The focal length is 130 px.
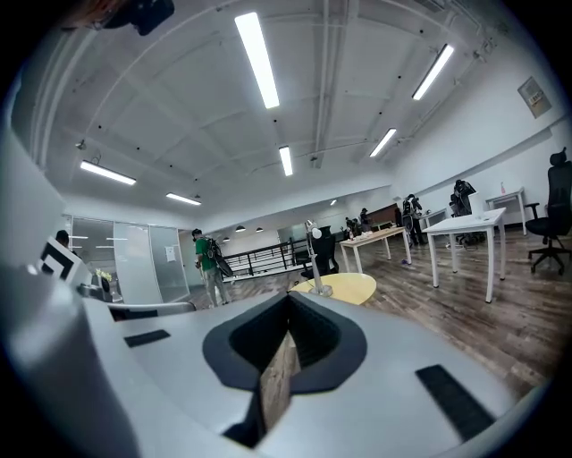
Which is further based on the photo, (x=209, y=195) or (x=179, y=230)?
(x=209, y=195)

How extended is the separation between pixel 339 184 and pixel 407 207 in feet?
7.916

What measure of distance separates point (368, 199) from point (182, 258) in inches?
327.98

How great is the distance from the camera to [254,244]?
5.964 metres

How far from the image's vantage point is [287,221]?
5.865 m

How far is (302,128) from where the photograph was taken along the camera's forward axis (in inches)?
117.89

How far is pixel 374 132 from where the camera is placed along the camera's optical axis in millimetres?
3087

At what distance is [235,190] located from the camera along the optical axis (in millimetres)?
5125

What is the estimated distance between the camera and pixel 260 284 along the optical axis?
3857 millimetres

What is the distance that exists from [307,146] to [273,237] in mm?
3736

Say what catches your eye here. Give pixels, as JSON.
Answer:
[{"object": "lamp", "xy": [315, 260]}]

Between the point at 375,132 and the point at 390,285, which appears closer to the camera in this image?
the point at 390,285

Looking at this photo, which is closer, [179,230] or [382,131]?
[382,131]

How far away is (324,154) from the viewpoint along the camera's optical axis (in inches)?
160.39

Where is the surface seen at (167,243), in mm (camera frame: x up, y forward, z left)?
(-618, 3597, 3970)

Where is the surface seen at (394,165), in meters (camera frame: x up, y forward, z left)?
(2.201, 3.993, -3.989)

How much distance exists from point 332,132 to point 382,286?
12.284 feet

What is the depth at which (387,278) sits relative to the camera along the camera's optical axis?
196.8cm
